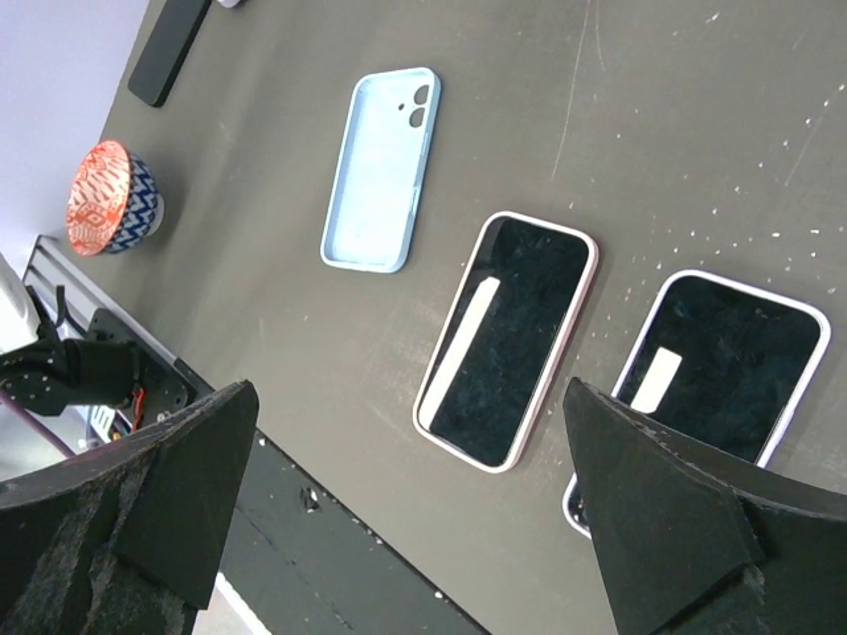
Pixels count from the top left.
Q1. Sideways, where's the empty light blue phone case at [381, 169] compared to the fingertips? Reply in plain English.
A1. Measured sideways from the fingers, the position of the empty light blue phone case at [381, 169] is 27 millimetres to the left.

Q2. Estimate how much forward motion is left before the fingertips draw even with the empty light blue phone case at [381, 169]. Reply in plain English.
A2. The gripper's remaining advance to be level with the empty light blue phone case at [381, 169] is 259 millimetres.

